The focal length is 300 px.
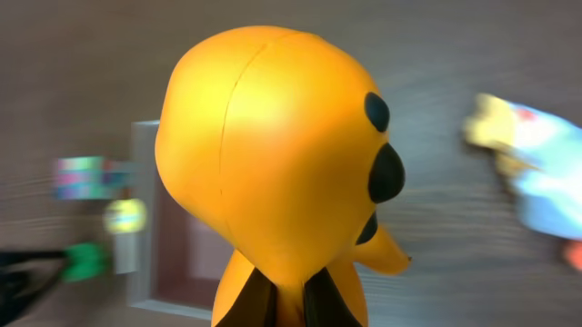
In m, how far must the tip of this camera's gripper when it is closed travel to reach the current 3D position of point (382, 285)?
0.262

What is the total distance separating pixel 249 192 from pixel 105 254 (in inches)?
18.83

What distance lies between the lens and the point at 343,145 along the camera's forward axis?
0.235 ft

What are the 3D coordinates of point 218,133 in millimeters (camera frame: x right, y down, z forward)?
(-16, -7, 68)

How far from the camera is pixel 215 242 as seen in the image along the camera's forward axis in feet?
1.251

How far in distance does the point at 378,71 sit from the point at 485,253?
21.8 centimetres

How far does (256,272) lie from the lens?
78 millimetres

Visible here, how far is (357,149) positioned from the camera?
0.074m

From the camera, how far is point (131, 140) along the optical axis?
0.441 m

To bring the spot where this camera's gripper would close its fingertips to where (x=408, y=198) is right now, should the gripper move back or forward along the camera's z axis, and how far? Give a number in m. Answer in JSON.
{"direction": "forward", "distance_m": 0.218}

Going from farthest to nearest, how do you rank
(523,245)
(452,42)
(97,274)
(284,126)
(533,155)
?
(97,274), (452,42), (523,245), (533,155), (284,126)

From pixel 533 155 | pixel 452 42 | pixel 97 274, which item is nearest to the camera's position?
pixel 533 155

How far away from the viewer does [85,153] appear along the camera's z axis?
0.469 m

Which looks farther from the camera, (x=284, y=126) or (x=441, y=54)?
(x=441, y=54)

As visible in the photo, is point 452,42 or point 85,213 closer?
point 452,42

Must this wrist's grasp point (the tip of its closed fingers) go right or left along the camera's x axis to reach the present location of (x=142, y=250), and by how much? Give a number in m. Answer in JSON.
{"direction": "left", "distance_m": 0.155}

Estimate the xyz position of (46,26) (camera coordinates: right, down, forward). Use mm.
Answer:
(-432, -243, 522)

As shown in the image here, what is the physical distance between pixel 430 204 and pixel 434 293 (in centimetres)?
9.1

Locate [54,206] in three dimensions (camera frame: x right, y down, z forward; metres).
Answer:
(-0.389, 0.074, 0.485)

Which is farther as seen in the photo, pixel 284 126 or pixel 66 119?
pixel 66 119

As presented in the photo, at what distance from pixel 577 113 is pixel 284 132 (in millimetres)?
341

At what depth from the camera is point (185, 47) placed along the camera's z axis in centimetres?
42.1

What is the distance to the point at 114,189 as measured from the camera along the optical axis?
0.432 meters

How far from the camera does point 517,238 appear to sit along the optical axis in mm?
280

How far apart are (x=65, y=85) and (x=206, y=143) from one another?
571 millimetres

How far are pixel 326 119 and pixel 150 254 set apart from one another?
31.7 cm

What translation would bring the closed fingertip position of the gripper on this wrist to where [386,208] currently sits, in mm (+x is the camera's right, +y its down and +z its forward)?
(106, 15, 225)
